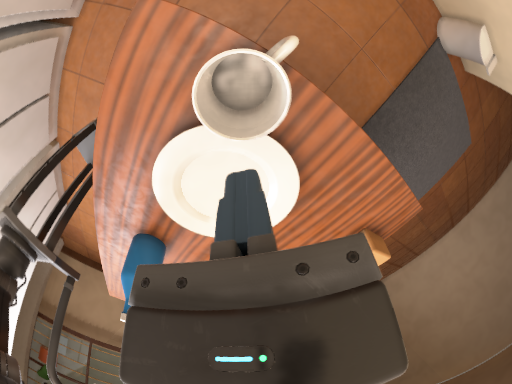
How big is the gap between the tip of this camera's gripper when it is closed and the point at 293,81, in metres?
0.19

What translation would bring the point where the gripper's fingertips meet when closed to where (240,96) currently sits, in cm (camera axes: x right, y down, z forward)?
(-1.5, -12.6, 10.3)

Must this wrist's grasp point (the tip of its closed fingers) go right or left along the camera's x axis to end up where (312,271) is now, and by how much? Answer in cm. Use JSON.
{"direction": "right", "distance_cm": 2.4}

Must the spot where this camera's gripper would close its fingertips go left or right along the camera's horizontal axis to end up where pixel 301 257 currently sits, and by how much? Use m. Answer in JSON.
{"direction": "right", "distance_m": 0.021}

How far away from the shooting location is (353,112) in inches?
39.42

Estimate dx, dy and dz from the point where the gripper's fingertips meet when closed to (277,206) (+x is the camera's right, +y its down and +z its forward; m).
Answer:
(0.046, 0.027, 0.232)

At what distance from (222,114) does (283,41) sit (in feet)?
0.36

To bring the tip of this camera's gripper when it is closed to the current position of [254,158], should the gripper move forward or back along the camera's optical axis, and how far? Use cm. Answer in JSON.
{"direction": "forward", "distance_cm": 16.6}

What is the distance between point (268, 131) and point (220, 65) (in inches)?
4.54

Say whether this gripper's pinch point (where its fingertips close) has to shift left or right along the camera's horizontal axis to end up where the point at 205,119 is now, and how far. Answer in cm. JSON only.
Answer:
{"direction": "left", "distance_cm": 4.3}

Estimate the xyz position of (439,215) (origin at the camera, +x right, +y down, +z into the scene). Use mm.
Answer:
(2632, 337, 1902)

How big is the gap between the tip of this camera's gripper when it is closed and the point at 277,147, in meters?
0.16

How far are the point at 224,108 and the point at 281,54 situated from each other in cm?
11.2

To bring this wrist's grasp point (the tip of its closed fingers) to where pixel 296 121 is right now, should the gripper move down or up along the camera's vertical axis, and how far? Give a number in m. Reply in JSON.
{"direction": "up", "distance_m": 0.104}

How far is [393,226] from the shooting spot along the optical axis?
486 millimetres

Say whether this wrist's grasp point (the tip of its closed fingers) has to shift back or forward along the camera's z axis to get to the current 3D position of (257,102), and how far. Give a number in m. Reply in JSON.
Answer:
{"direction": "forward", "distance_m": 0.110}

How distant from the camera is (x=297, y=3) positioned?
59.8cm

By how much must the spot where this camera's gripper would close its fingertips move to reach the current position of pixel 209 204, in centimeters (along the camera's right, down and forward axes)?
(-8.3, 2.3, 23.2)

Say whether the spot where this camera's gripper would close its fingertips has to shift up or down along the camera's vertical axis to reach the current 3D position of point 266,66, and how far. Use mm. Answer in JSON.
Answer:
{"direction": "up", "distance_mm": 157}

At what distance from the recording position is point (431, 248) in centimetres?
260.2
